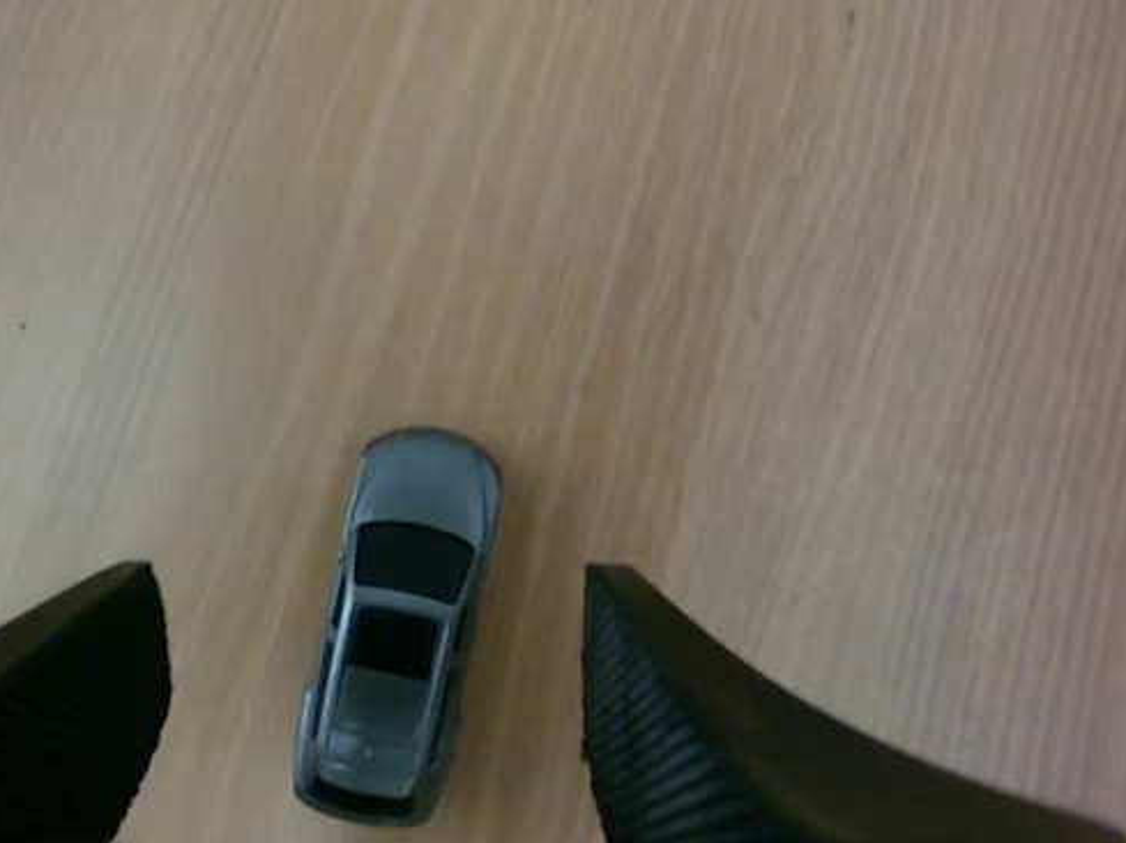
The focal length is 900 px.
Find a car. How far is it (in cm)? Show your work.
Location: (383, 699)
Endpoints: (359, 820), (435, 428)
Span in the image = √((435 − 359)² + (820 − 428)²) = 399 px
Real span ≈ 6.6 cm
Distance = focal length × real span ÷ span in the image = 900 × 6.6 ÷ 399 = 14.9 cm
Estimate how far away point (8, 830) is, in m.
0.085
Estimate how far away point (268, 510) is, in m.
0.171
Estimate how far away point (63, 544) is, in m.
0.172
